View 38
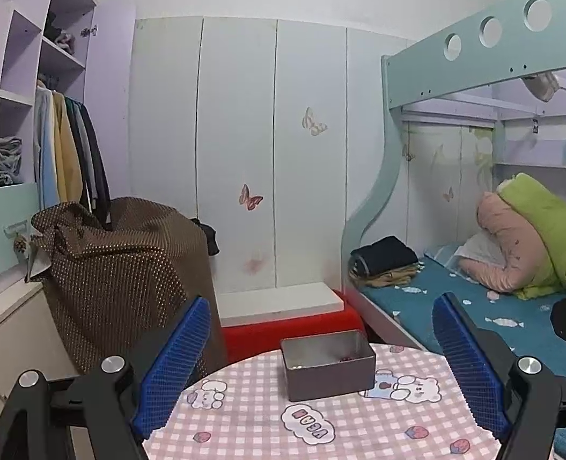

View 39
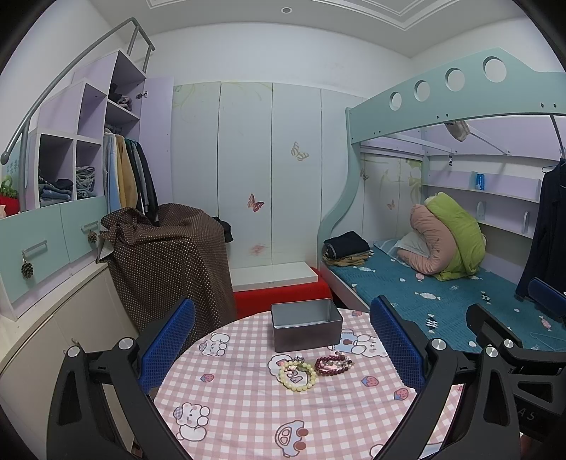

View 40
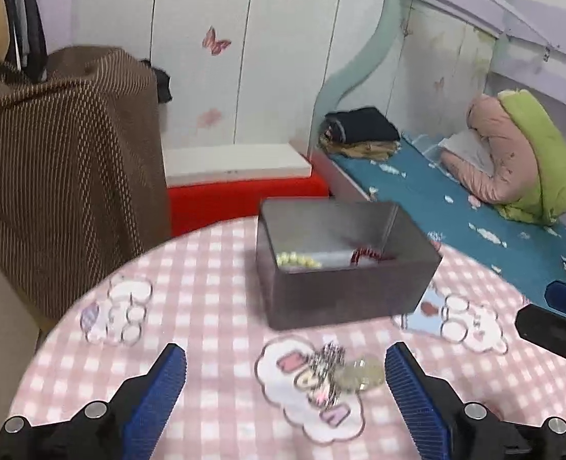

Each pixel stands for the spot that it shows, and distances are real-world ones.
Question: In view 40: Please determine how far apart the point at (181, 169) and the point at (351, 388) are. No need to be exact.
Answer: around 1.2 meters

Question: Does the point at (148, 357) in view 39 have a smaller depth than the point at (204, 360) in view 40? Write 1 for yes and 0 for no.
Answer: 1

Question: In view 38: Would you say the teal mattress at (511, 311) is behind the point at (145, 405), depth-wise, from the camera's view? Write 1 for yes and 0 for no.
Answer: 1

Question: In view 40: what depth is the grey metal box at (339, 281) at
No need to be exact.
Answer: around 0.2 meters

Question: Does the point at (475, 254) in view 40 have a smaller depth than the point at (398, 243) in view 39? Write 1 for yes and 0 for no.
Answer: 1

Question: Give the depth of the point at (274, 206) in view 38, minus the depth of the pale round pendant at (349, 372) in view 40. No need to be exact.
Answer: 1.6 meters

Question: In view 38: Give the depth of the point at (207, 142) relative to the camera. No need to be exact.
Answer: around 1.6 meters

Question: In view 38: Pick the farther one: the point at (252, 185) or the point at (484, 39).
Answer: the point at (252, 185)

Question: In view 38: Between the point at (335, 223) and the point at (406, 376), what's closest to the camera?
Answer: the point at (406, 376)

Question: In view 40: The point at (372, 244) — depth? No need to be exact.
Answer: around 0.3 meters

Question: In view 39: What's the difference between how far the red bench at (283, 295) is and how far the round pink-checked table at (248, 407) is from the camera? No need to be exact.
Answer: around 1.2 meters

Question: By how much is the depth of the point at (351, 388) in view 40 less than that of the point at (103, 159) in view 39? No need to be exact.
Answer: 0.6 meters

